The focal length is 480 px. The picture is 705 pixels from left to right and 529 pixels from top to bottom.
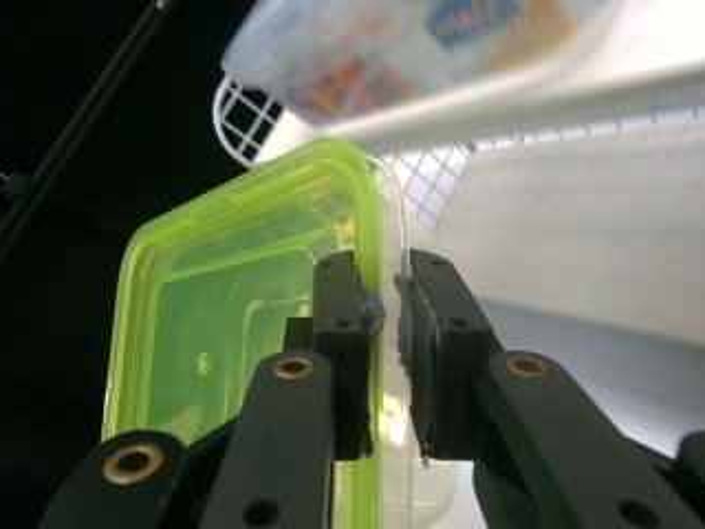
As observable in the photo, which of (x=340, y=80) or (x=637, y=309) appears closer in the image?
(x=340, y=80)

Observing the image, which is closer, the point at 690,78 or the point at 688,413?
the point at 690,78

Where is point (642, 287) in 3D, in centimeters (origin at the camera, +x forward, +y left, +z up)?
(29.1, -17.3, -1.4)

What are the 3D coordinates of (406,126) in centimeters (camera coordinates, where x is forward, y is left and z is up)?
(20.4, -2.3, 5.8)

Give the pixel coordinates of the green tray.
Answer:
(236, 320)

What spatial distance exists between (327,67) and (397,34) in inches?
1.89

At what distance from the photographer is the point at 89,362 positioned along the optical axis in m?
1.109

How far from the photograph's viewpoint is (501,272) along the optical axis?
1.254ft

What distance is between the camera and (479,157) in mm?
479

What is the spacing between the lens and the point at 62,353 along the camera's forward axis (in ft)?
3.516

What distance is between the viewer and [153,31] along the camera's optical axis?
42.55 inches

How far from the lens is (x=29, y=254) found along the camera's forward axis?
1006 mm

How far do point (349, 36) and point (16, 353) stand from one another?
1150 mm

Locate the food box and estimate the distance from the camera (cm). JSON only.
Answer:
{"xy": [402, 42], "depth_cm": 16.4}

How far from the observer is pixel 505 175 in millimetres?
436

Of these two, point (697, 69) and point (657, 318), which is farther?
point (657, 318)

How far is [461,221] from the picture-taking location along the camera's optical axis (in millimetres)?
451

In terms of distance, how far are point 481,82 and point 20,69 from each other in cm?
112.1

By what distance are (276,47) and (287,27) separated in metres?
0.019
